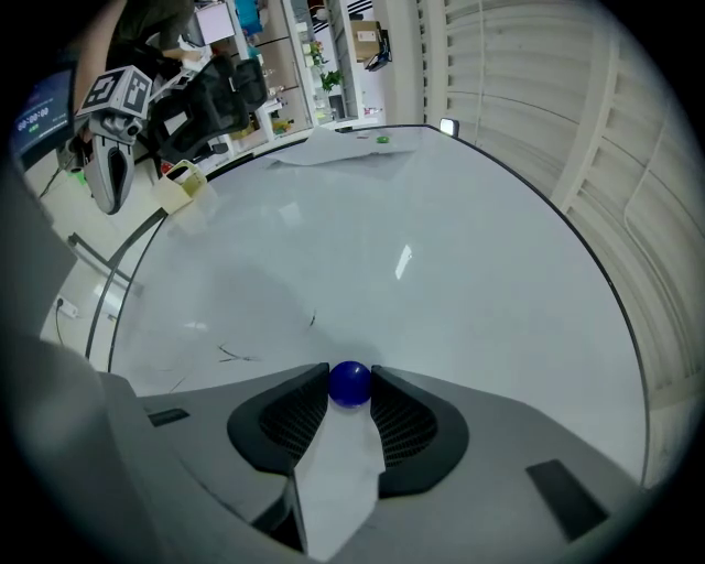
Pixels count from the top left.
The estimated depth of the spot at (484, 365) from the camera is 0.103 meters.
Measured in 3D, the distance from the spot at (402, 167) to the spot at (209, 247) is 0.348 meters.
Of the two, the spot at (308, 353) and the blue magnet at (350, 383), the farther is the spot at (308, 353).
The depth of the spot at (402, 167) is 0.251 meters.
The blue magnet at (350, 383) and the spot at (476, 271) sit about 0.153 meters from each other.
Depth comparison of the spot at (209, 247) and the spot at (476, 271): the farther is the spot at (209, 247).
